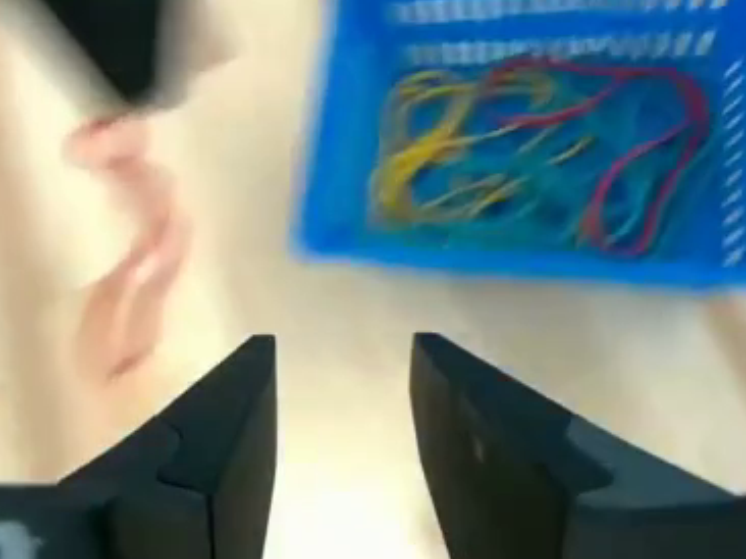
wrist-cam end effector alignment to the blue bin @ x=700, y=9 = Right by 0.13m / up by 0.06m.
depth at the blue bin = 0.23m.
